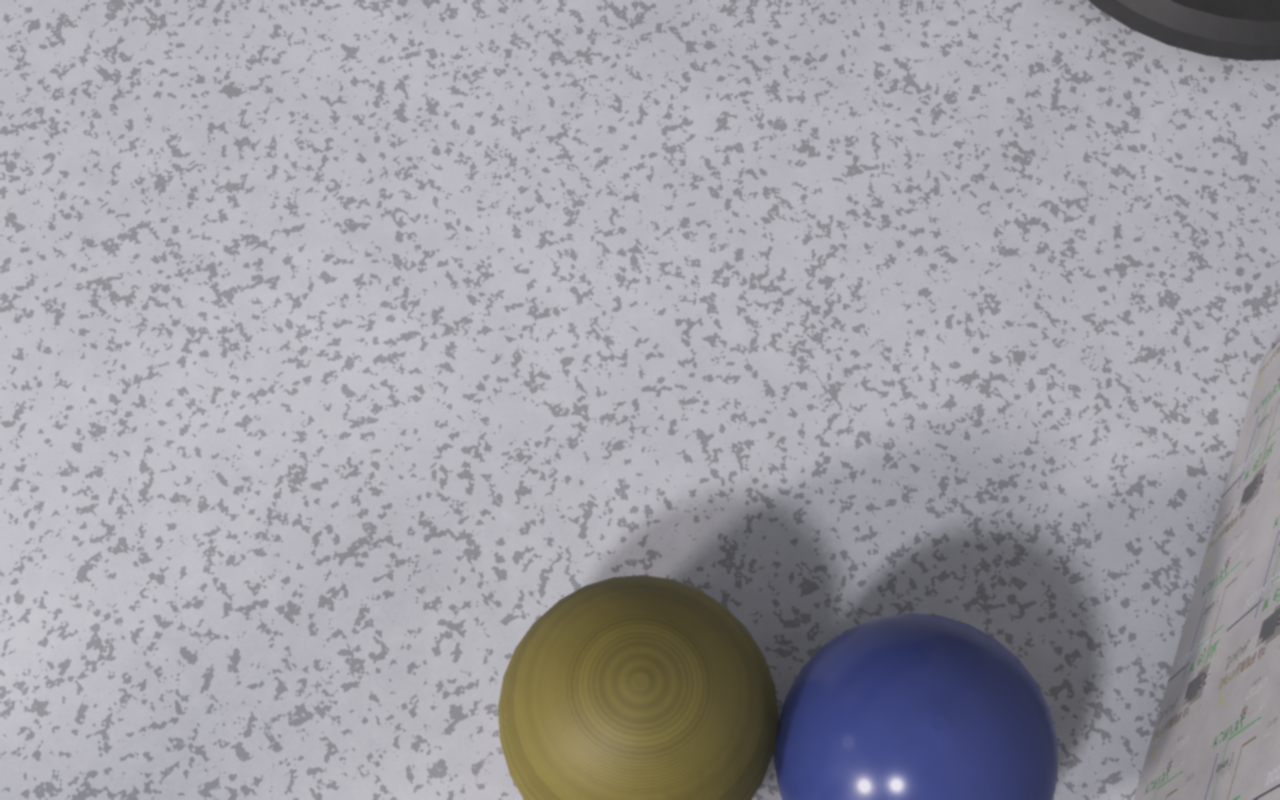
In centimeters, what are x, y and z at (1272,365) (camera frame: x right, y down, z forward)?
(17.1, -0.9, 49.4)

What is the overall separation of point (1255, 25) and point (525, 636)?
28.6cm

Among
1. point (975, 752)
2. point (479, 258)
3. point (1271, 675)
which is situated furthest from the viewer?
point (479, 258)

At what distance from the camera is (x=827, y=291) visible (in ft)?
1.70

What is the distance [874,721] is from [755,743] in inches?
1.13

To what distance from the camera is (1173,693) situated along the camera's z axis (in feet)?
1.52

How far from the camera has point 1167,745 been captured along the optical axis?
0.45m

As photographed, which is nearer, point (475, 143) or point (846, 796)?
point (846, 796)

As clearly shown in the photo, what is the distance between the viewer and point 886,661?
0.41m

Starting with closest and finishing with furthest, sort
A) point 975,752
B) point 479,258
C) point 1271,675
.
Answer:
1. point 1271,675
2. point 975,752
3. point 479,258

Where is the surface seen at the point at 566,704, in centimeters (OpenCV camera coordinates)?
(-1.6, 6.8, 40.8)

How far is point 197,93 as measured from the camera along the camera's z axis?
540 millimetres

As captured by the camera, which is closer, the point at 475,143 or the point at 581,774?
the point at 581,774

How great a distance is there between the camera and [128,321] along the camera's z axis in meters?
0.51

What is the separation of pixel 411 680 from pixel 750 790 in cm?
10.0

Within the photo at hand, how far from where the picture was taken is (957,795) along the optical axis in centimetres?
40.1

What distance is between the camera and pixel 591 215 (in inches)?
20.74

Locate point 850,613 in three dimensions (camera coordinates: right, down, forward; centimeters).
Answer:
(5.6, 5.6, 48.2)

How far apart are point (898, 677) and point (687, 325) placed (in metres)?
0.14

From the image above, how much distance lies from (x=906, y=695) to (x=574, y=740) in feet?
0.24

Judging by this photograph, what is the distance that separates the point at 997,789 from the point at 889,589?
8.9 centimetres

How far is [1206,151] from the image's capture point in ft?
1.77
